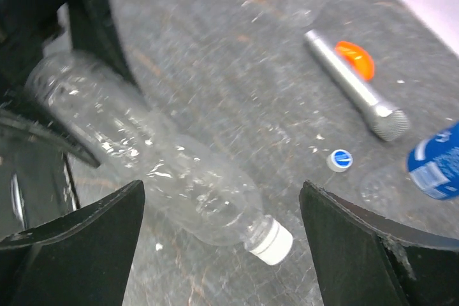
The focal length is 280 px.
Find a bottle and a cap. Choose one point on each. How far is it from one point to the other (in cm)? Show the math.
Bottle: pixel (201, 190), depth ≈ 17.6 cm
Cap: pixel (272, 250), depth ≈ 19.4 cm
Difference in the image plane ≈ 6.6 cm
Depth difference = 19.4 − 17.6 = 1.8 cm
Total distance = √(difference in the image plane² + depth difference²) = √(6.6² + 1.8²) = 6.8 cm
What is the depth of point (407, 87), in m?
0.48
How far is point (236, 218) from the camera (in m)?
0.18
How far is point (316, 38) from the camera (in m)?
0.48
